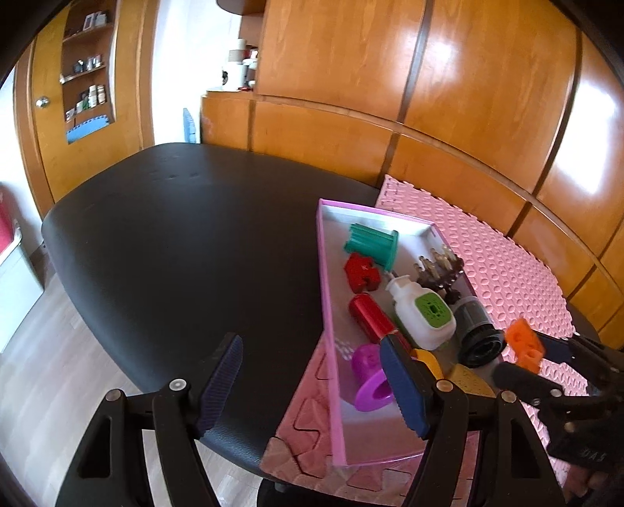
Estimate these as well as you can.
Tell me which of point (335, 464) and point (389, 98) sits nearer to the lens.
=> Point (335, 464)
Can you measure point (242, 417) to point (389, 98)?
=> About 60.5 cm
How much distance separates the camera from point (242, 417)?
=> About 16.9 cm
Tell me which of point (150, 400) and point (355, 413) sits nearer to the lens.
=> Point (150, 400)
